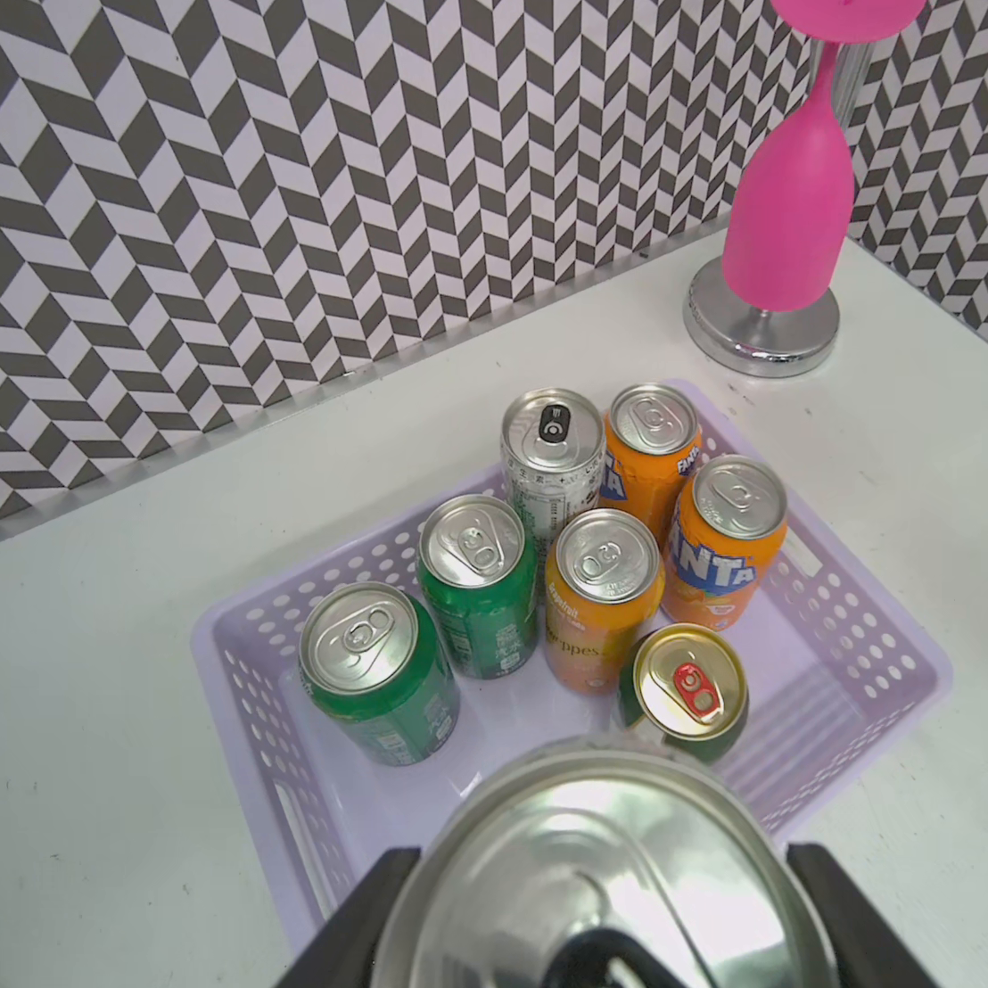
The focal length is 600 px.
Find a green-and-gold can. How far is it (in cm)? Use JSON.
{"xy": [681, 681], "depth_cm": 28.9}
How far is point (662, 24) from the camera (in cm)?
51.2
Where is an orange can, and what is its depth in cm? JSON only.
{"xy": [729, 518], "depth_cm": 33.4}
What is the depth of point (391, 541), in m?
0.372
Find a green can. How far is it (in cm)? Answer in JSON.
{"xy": [373, 667], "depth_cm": 28.1}
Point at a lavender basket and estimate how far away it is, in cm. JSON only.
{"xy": [848, 671], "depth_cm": 39.8}
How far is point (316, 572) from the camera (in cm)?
35.2
